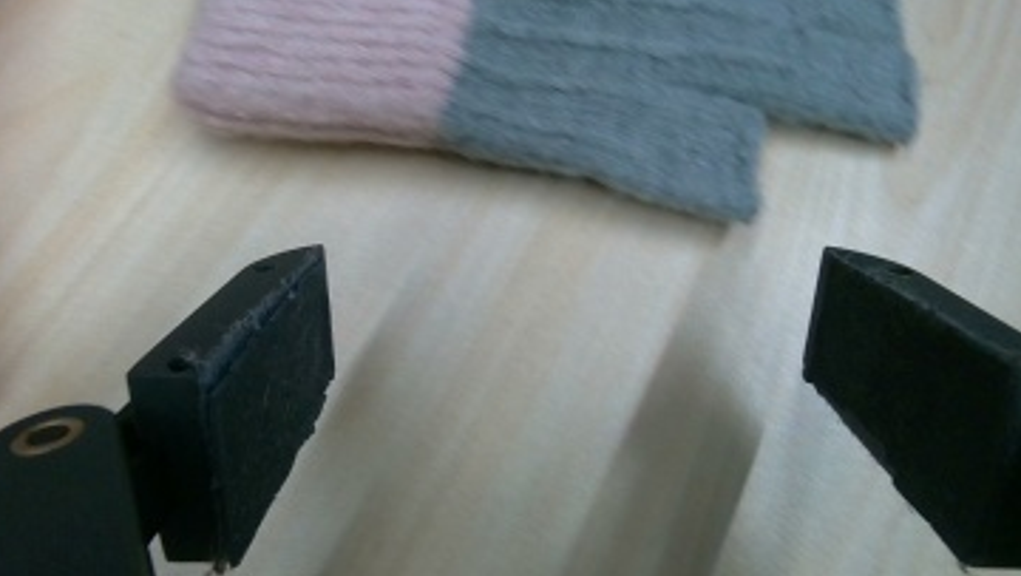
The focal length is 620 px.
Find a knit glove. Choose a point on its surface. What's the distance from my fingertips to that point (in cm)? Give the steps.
Where the fingertips would meet: at (568, 282), depth ≈ 11.4 cm
Knit glove: at (577, 38), depth ≈ 13.1 cm
Ahead = object depth - fingertip depth = 13.1 - 11.4 = 1.7 cm
Right of the fingertips ≈ 0.3 cm
Down from the fingertips ≈ -5.1 cm
Distance = sqrt(ahead^2 + right^2 + down^2) = sqrt(1.7^2 + 0.3^2 + (-5.1)^2) = 5.4 cm
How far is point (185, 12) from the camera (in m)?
0.14
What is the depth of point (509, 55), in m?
0.13
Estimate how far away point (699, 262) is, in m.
0.12
